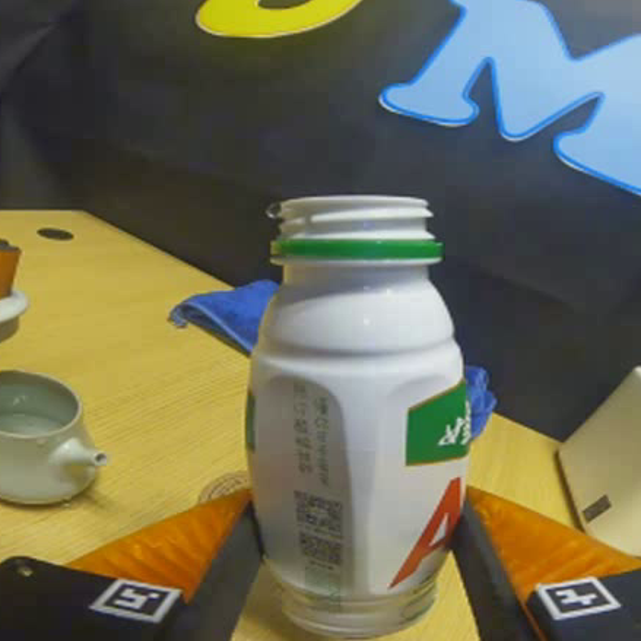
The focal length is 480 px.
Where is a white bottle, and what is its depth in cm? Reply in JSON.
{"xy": [355, 367], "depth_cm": 9.9}
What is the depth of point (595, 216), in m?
0.438
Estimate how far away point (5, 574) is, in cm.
6.9
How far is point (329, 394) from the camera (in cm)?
10.0
